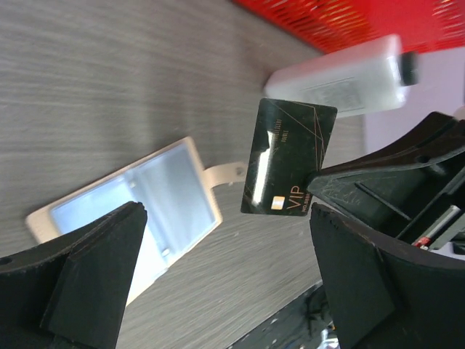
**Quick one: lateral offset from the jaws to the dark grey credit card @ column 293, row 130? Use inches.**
1.7 in right

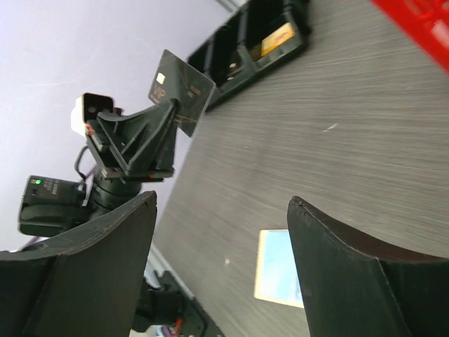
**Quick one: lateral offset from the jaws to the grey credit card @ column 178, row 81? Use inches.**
1.6 in left

